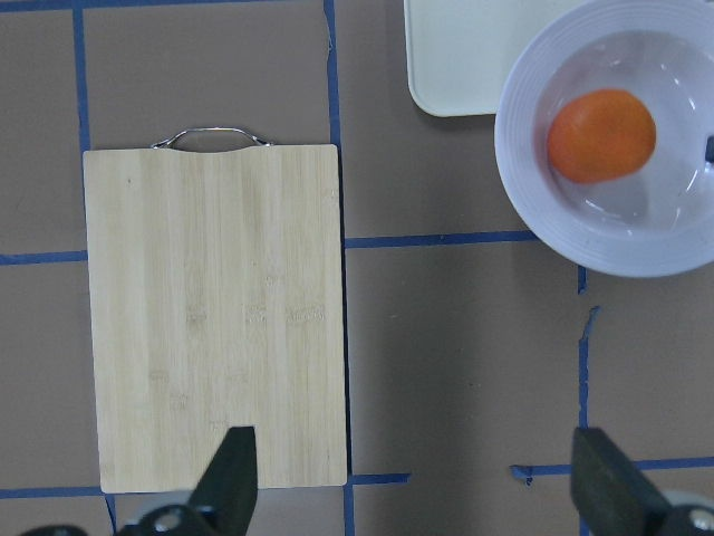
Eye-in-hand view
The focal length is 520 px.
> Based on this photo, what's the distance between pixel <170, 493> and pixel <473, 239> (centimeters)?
38.8 centimetres
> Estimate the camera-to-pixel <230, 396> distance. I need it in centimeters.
50.2 centimetres
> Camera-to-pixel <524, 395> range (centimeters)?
51.4 centimetres
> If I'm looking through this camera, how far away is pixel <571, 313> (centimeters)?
50.8 centimetres
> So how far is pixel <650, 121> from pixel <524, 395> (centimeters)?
27.3 centimetres
